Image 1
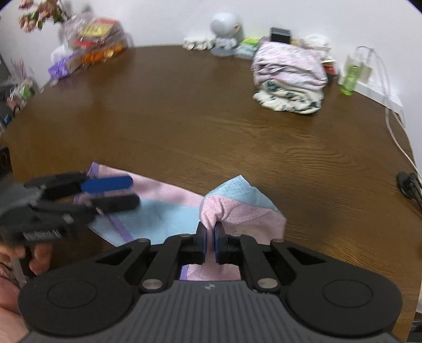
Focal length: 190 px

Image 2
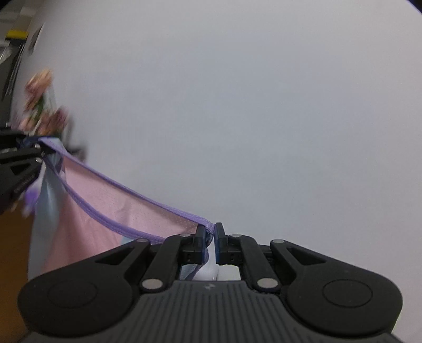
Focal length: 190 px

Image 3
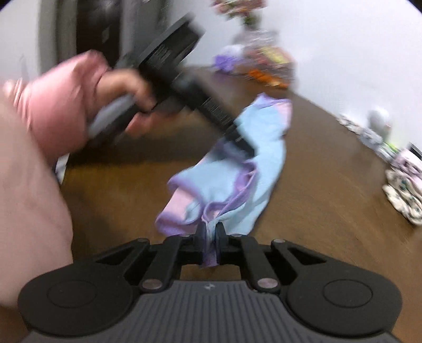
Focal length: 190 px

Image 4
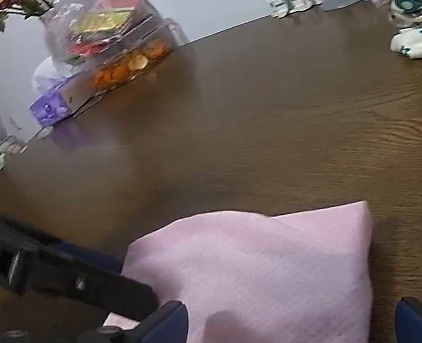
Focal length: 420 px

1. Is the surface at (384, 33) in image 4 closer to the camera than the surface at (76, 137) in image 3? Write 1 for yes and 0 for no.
0
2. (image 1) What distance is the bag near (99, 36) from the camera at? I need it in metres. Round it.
0.50 meters
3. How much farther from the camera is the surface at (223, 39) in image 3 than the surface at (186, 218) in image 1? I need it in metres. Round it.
0.97 meters
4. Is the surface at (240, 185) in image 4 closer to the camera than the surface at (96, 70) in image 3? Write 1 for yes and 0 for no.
0
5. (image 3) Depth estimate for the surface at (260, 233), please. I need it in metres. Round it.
0.20 meters
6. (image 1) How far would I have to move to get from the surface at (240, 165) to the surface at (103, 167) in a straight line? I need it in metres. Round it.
0.23 meters
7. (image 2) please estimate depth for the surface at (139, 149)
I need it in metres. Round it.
0.57 meters
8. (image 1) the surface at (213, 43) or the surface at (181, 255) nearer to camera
the surface at (181, 255)
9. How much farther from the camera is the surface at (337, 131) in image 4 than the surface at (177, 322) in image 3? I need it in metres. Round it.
0.25 meters
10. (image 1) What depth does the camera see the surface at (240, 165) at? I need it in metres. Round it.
0.29 meters
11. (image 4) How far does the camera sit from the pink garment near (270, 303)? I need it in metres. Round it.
0.16 meters
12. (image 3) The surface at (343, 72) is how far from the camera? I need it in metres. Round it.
0.53 meters
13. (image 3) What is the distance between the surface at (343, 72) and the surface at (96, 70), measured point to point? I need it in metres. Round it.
0.76 meters
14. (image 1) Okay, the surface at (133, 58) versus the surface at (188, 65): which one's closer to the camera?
the surface at (188, 65)
